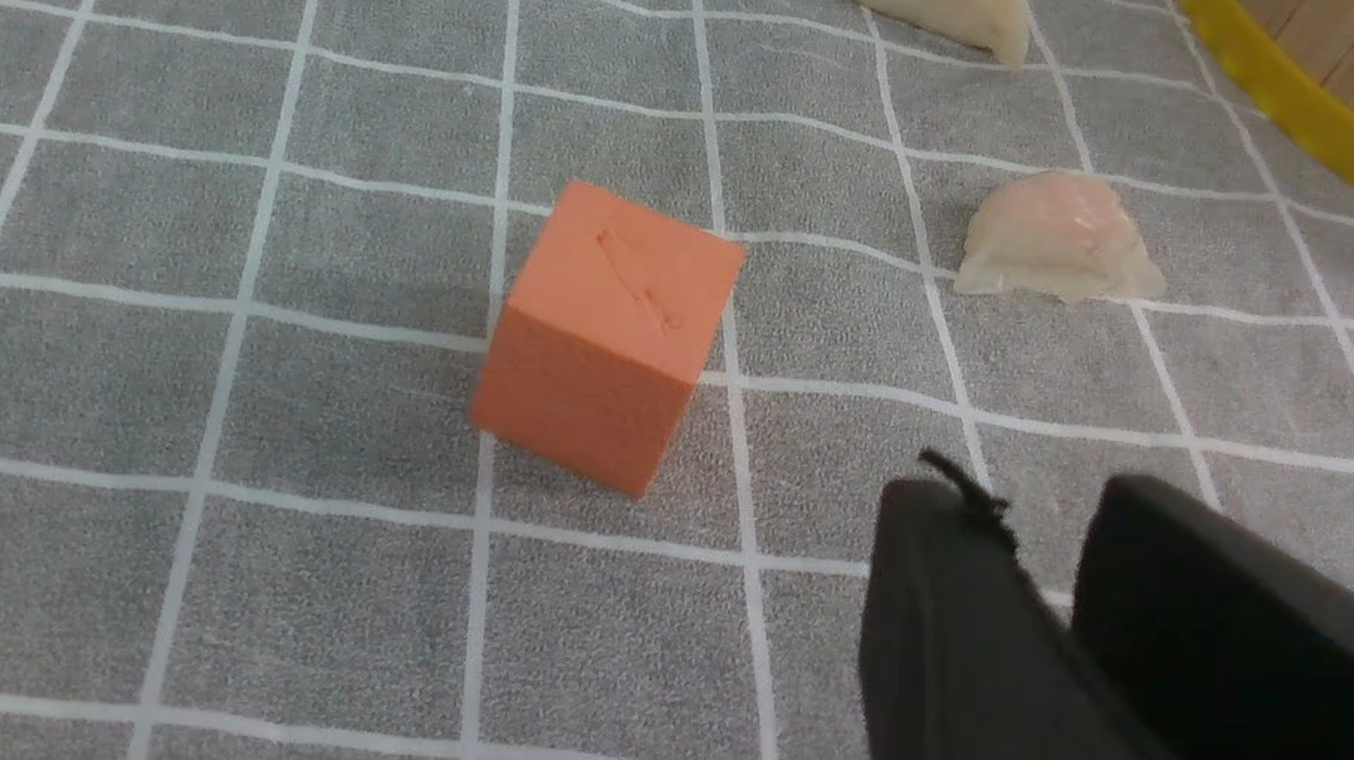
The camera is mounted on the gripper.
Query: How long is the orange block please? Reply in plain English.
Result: The estimate for the length of the orange block is 4.8 centimeters.
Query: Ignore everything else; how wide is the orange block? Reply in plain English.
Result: A grasp on the orange block requires a jaw opening of about 3.4 centimeters.
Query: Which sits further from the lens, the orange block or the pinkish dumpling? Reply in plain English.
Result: Of the pinkish dumpling and the orange block, the more distant from the viewpoint is the pinkish dumpling.
